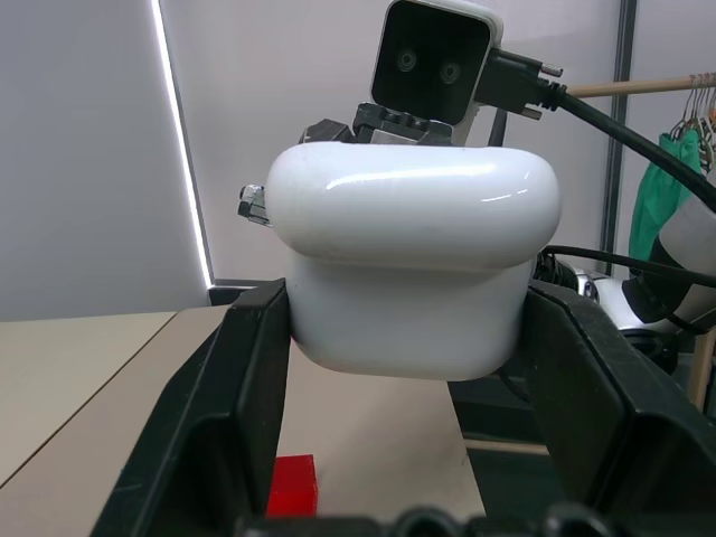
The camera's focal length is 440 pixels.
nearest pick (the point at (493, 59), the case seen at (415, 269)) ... the case seen at (415, 269)
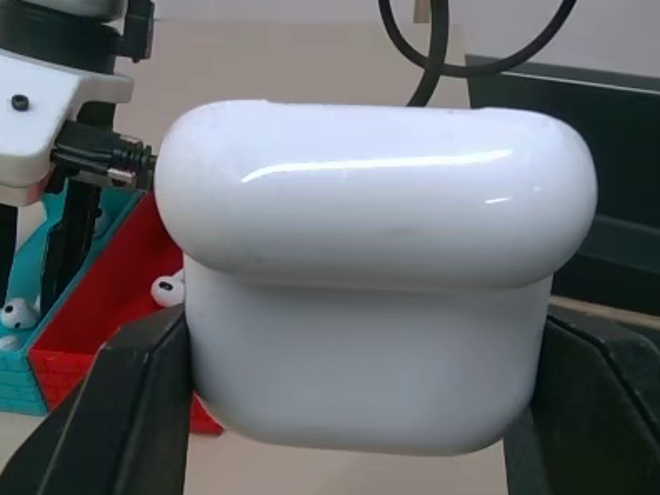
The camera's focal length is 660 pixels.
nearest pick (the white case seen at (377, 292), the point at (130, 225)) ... the white case seen at (377, 292)
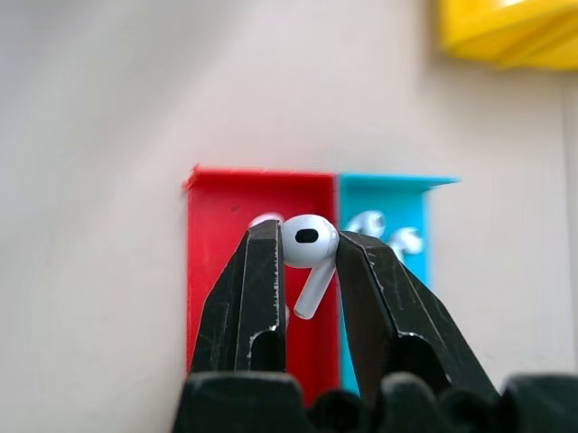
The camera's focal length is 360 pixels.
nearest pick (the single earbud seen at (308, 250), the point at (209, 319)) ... the point at (209, 319)
